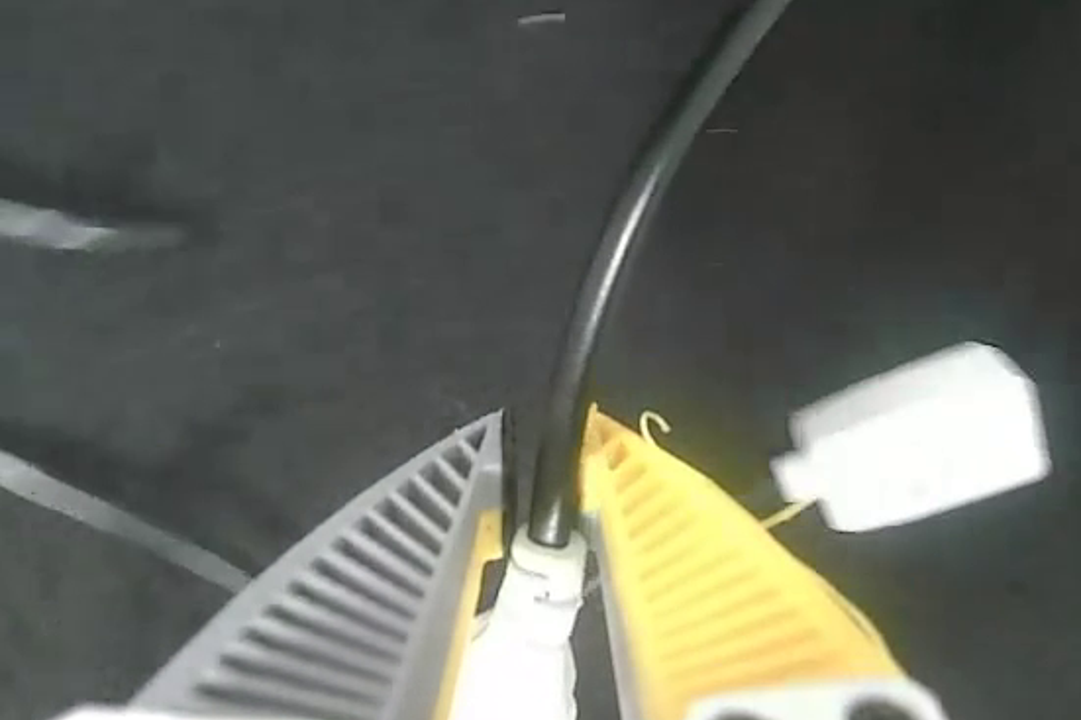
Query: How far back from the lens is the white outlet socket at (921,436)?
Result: The camera is 21.4 cm from the white outlet socket at (921,436).
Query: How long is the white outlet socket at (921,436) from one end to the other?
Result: That's around 6.6 cm.
